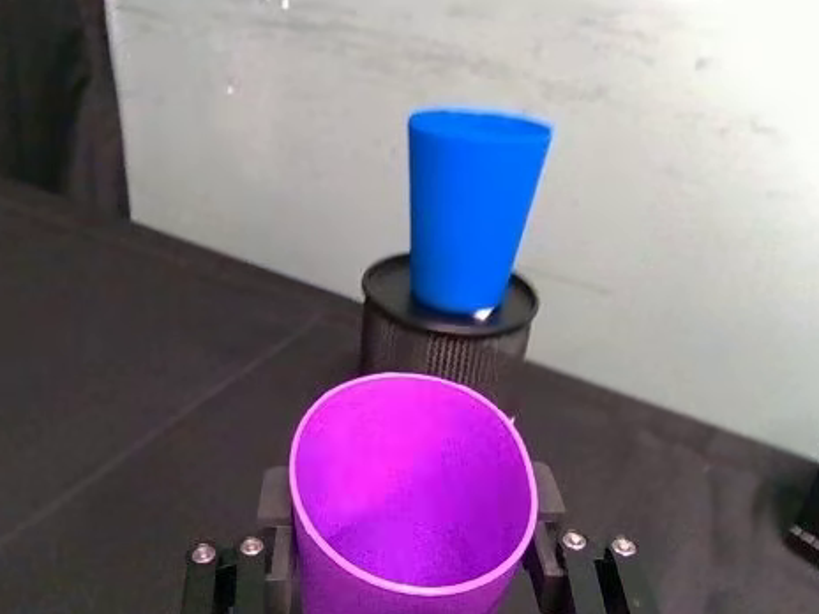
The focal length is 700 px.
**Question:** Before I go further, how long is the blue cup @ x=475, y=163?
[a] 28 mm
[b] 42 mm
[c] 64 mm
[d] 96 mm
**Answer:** [d] 96 mm

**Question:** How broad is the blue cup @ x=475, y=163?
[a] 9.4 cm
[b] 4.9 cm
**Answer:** [b] 4.9 cm

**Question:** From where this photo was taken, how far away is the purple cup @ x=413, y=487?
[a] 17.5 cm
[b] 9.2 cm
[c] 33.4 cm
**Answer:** [a] 17.5 cm

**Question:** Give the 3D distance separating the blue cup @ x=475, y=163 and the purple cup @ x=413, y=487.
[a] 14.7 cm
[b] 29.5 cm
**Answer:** [a] 14.7 cm

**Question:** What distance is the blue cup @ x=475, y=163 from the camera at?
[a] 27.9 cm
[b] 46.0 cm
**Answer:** [a] 27.9 cm

